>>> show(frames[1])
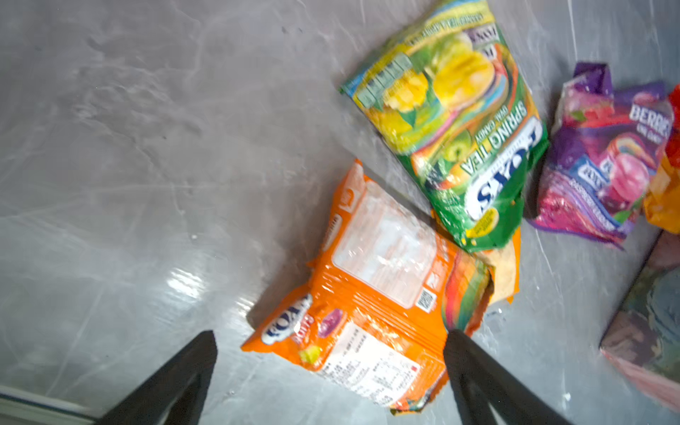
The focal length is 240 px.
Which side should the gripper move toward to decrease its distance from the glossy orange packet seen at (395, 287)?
right
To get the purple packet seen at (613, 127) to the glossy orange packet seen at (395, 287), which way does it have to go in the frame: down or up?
down
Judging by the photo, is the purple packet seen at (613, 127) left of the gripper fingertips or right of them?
right
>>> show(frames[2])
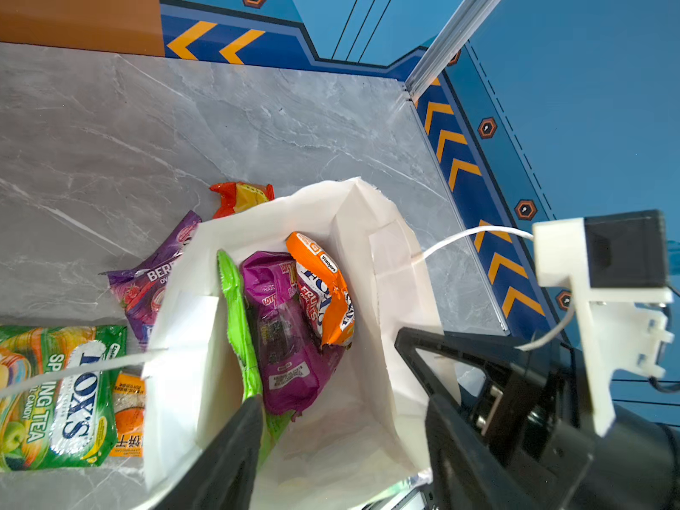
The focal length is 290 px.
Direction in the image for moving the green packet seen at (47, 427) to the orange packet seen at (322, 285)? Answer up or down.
up
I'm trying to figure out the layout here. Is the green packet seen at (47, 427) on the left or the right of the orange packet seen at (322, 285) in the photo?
left
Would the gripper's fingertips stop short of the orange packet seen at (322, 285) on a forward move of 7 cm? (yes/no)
Yes
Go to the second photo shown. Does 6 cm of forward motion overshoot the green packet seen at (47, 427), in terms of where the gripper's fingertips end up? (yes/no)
No
